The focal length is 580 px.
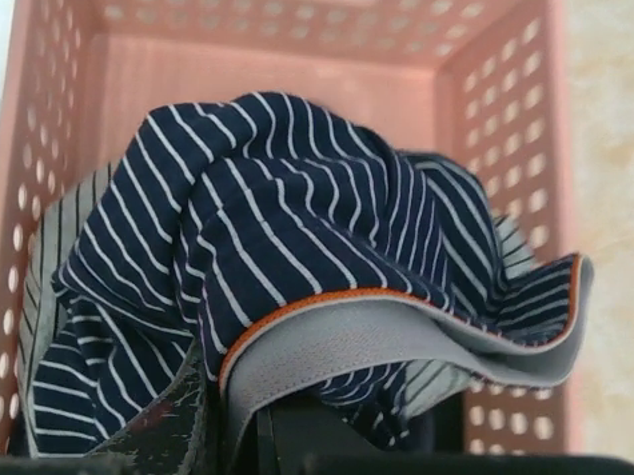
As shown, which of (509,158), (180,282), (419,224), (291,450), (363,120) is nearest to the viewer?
(291,450)

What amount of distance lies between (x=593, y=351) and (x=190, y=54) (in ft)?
0.853

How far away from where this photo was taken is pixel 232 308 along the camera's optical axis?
0.113 metres

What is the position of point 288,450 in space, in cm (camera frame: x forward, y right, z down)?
(7.5, -0.4, 2.8)

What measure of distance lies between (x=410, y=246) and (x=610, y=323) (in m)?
0.218

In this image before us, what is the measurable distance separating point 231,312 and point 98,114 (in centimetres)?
20.2

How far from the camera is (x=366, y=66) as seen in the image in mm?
312

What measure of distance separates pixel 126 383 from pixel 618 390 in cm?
26.5

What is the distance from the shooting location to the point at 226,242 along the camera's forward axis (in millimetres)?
125

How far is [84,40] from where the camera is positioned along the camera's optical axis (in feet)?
0.881

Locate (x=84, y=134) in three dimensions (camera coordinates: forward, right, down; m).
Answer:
(0.271, -0.112, -0.050)

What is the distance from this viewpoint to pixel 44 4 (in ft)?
0.696

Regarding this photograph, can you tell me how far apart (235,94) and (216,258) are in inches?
7.47

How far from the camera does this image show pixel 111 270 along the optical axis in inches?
5.78

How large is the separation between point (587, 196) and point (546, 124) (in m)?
0.109

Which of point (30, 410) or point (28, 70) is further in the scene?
point (28, 70)

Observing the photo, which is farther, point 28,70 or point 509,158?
point 509,158

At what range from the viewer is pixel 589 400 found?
30.7 centimetres

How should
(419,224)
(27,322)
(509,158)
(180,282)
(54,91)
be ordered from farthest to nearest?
(509,158), (54,91), (27,322), (419,224), (180,282)

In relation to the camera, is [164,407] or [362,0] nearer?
[164,407]

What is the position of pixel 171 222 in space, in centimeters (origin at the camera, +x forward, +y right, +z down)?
(13.7, -3.5, -0.4)

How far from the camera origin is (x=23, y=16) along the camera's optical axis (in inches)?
7.72

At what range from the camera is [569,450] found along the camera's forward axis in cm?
20.9
